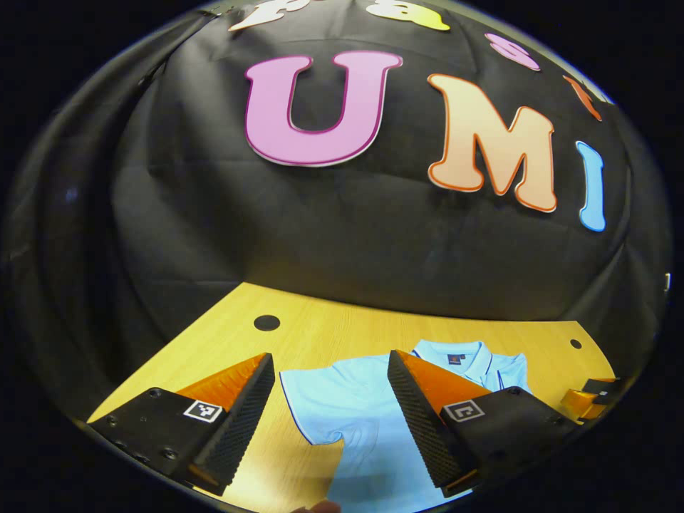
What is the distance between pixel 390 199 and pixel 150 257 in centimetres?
61.8

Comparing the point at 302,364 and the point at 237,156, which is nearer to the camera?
the point at 302,364

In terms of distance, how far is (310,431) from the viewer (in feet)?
0.658

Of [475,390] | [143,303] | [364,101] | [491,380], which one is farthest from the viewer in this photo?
[143,303]

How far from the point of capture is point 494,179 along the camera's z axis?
1.098 ft

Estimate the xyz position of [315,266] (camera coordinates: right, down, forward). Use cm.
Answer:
(-5.4, 2.3, 46.9)

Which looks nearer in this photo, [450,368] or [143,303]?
[450,368]

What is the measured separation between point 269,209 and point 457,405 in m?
0.437

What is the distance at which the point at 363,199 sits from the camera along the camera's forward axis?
39.2cm

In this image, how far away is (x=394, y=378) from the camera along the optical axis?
12.4cm

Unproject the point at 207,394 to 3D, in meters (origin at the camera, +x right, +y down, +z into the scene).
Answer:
(-0.065, 0.076, 0.077)

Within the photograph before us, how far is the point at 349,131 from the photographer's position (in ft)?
1.104

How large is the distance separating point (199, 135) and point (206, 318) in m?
0.443

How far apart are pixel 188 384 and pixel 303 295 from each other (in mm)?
339

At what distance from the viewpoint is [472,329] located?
438 mm

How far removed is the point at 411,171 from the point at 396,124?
10.0 cm

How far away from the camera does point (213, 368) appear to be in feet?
0.906

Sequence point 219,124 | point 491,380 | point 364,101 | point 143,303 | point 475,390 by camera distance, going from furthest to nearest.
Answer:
point 143,303 > point 219,124 > point 364,101 > point 491,380 > point 475,390

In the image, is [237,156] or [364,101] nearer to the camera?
[364,101]

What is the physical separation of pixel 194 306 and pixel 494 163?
2.681ft

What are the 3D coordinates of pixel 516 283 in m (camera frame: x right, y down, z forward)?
(0.407, 0.068, 0.413)

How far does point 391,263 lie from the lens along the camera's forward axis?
1.458 feet

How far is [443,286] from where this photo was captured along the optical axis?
449 millimetres
